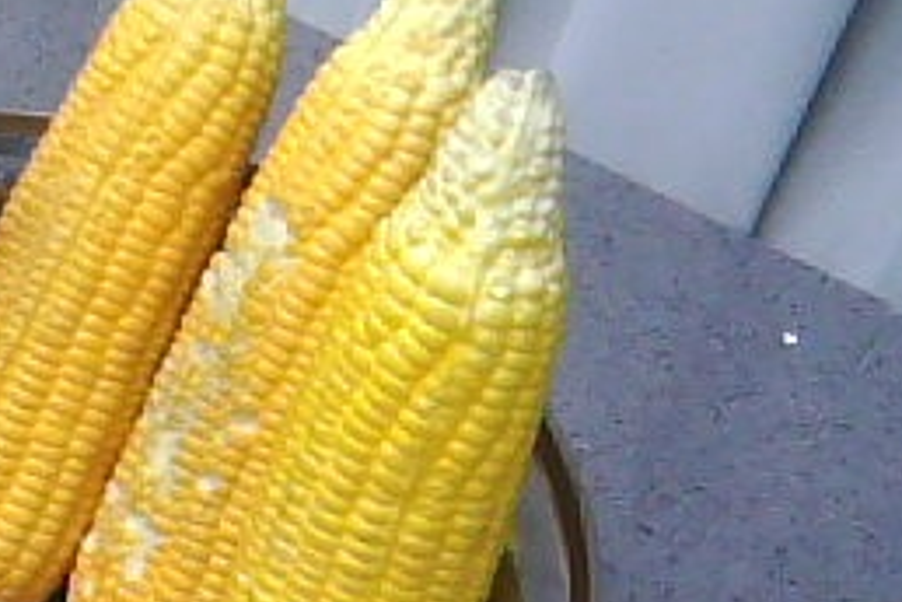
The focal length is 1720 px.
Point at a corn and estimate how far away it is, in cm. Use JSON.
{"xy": [61, 264], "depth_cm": 38.6}
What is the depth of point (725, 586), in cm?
54.0
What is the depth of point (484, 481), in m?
0.320
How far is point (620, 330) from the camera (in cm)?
63.0
